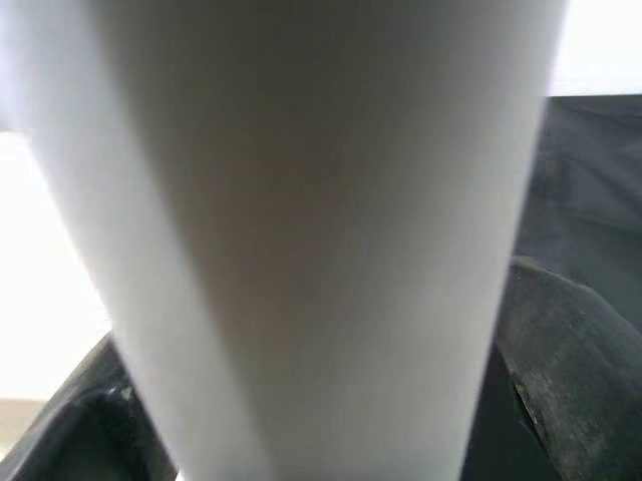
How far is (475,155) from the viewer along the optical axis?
0.218 feet

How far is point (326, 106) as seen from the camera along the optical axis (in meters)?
0.039

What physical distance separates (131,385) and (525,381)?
63 millimetres

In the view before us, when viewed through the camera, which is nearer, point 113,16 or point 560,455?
point 113,16

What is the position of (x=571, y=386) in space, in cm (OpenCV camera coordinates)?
(3.8, 2.3, 6.1)

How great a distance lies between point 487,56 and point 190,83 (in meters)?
0.054

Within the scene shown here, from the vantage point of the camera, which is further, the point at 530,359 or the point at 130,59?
the point at 530,359

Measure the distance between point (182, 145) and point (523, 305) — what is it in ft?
0.192

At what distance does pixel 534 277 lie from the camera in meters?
0.067

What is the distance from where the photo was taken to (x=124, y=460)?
6.3 centimetres

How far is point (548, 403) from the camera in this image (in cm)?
6.5

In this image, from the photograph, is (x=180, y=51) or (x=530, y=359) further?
(x=530, y=359)

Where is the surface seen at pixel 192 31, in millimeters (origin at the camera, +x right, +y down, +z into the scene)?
(-11, -18, 35)

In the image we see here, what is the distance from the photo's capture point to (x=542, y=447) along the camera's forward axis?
0.215 feet

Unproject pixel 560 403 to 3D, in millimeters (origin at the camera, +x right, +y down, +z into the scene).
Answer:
(38, 26, 63)

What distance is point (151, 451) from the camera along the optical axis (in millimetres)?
65

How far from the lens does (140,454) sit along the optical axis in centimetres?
6.4

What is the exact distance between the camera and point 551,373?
0.064 meters
